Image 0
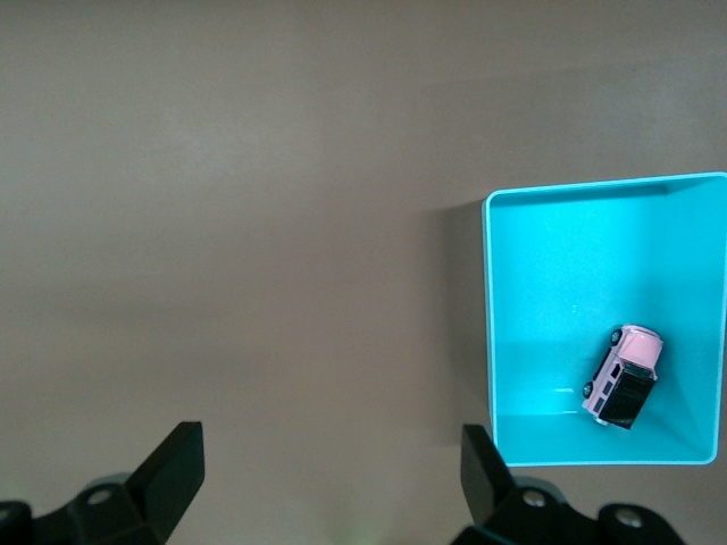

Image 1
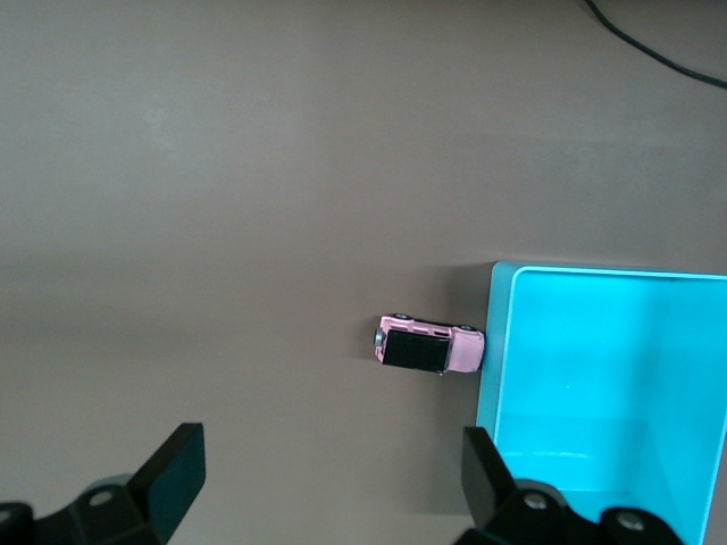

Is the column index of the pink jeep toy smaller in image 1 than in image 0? Yes
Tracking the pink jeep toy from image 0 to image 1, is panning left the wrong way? No
